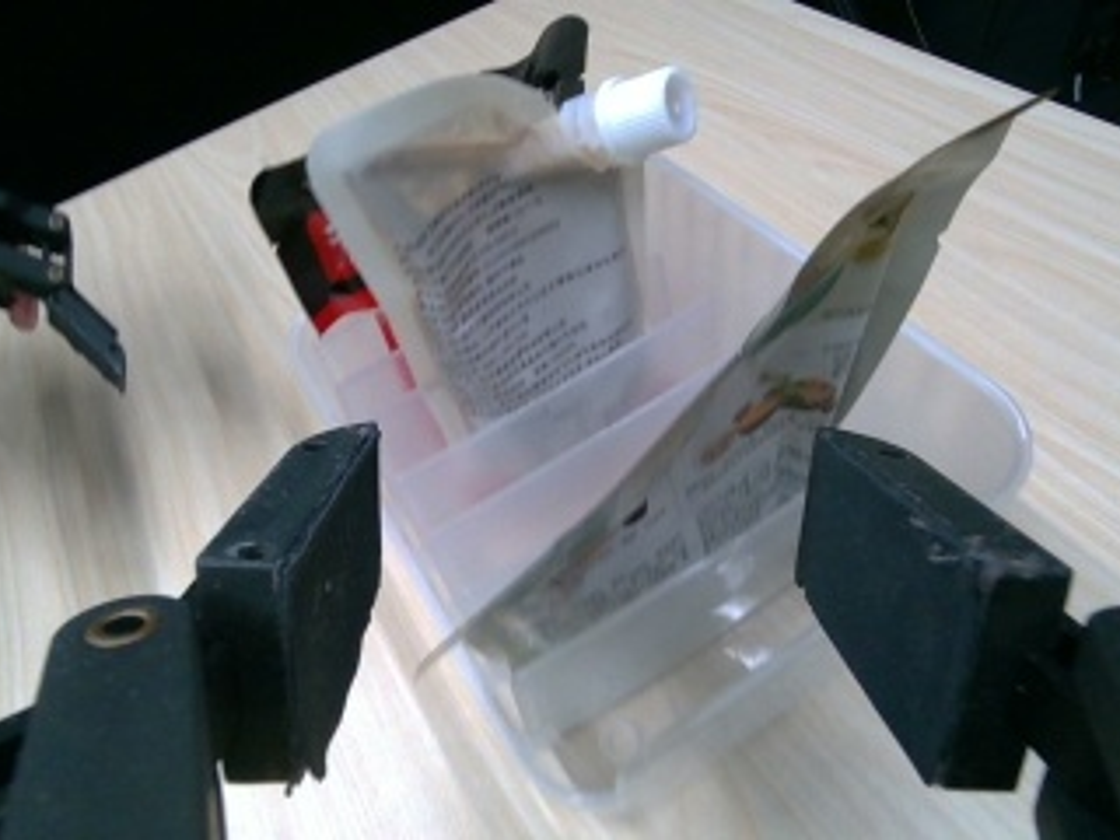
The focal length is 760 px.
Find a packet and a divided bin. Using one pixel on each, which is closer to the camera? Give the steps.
Packet: at (474, 183), depth ≈ 19.8 cm
Divided bin: at (673, 677), depth ≈ 24.4 cm
Compare the depths: 19.8 < 24.4
Closer: packet
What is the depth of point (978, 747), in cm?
7.0
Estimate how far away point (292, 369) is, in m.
0.37
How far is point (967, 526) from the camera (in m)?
0.07
